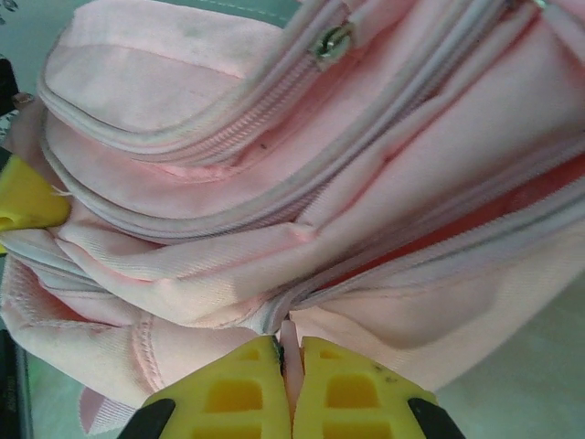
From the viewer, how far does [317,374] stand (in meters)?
0.07

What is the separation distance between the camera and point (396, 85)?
0.10 metres

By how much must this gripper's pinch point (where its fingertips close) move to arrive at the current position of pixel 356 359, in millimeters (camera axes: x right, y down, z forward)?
(13, -6, -15)

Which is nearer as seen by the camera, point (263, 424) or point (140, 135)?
point (263, 424)

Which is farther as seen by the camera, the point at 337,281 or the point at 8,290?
the point at 8,290

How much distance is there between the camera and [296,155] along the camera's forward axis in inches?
4.35

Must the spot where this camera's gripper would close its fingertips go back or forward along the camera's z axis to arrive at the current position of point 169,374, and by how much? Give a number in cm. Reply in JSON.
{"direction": "forward", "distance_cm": 3.4}

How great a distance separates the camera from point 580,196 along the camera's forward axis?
90 millimetres

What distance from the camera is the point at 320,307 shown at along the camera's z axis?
111 millimetres

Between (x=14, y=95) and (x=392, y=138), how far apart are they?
0.871 ft

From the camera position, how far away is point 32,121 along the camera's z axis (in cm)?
20.8

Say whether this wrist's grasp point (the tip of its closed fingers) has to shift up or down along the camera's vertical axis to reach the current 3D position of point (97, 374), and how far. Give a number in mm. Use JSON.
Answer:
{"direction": "down", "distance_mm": 21}

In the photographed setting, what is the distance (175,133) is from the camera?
0.12 meters

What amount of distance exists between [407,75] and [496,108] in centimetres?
2.4

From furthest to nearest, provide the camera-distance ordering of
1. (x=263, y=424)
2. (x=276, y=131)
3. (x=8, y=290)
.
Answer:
(x=8, y=290) > (x=276, y=131) > (x=263, y=424)

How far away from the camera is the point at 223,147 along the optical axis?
0.386ft

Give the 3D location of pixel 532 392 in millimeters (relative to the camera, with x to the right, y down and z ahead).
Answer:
(91, 64, 135)

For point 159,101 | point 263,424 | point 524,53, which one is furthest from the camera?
point 159,101

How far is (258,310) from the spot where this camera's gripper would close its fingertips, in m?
0.02

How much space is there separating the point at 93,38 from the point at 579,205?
0.21 metres

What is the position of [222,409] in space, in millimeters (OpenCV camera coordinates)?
(-13, 36, 69)

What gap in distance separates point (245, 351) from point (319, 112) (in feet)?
0.24

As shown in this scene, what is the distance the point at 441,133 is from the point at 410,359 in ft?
0.22

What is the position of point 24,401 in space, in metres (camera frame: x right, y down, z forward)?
(-0.238, 0.157, 0.315)

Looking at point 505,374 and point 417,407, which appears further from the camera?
point 505,374

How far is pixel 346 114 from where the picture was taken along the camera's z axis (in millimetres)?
103

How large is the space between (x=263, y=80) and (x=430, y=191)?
2.21 inches
